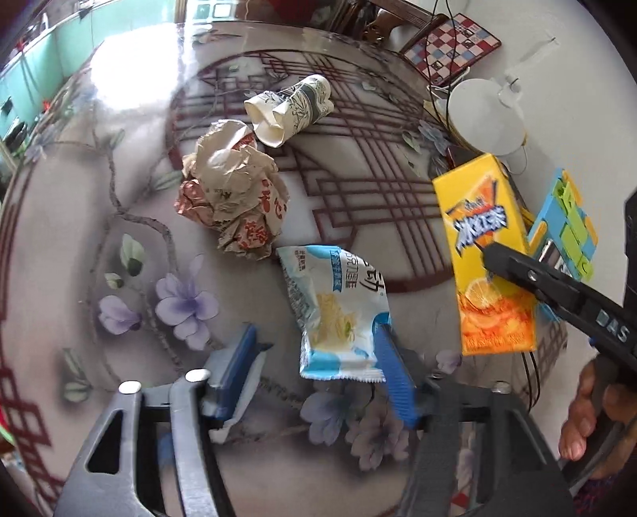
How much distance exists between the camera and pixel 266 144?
196 mm

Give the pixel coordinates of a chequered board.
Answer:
(454, 44)

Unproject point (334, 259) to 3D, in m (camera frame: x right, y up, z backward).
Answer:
(0.013, 0.002, -0.155)

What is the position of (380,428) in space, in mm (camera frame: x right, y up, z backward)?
(50, -127, -148)

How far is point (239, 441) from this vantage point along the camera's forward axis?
0.391ft

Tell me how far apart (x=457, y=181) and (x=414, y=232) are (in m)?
0.085

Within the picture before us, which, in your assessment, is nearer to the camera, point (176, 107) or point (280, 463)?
point (280, 463)

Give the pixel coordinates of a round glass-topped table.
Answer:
(119, 167)

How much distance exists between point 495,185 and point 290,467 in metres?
0.231

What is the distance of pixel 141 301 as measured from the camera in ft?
0.426

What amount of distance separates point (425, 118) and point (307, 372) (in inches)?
16.85

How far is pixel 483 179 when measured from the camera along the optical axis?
0.417 feet

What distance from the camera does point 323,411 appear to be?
14.3 centimetres

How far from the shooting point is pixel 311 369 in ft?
0.400

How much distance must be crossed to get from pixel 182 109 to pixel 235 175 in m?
0.163

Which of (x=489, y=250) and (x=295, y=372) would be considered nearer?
(x=489, y=250)

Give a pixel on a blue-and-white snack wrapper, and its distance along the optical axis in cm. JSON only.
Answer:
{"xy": [339, 314], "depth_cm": 14.6}

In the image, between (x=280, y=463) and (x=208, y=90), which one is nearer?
(x=280, y=463)

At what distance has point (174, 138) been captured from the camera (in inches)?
7.00

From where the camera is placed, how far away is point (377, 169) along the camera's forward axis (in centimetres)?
23.8

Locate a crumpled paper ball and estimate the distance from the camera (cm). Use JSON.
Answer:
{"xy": [232, 207], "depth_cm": 13.2}

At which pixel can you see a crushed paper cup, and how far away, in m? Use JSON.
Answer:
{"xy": [288, 109], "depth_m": 0.165}
